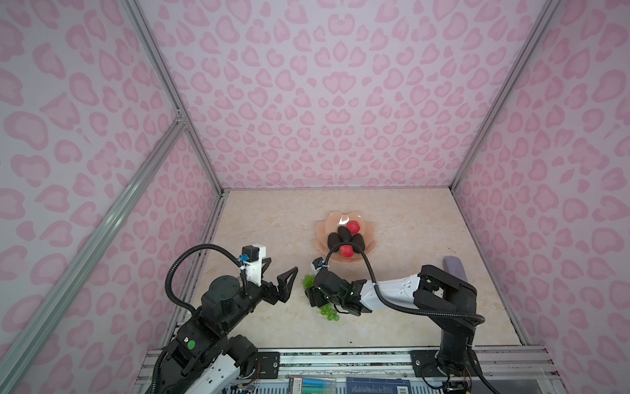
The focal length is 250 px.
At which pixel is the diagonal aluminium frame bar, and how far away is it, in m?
(178, 121), 0.921 m
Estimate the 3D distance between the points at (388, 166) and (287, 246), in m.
0.60
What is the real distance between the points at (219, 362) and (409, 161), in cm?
104.8
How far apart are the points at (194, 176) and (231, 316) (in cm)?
76.0
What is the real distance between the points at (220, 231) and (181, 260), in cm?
66.9
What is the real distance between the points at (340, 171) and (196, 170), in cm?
65.1
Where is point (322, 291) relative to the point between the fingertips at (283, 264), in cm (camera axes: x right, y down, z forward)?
10.7, 8.5, 3.6
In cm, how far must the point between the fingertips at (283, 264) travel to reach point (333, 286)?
15.2
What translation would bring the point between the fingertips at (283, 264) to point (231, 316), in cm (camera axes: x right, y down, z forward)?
-8.1, 7.5, -15.3
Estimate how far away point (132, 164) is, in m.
0.73
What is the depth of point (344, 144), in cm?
108.0
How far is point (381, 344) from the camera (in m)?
0.79
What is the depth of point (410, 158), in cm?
113.7
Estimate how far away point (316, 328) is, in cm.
82.2
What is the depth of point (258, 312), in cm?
85.5
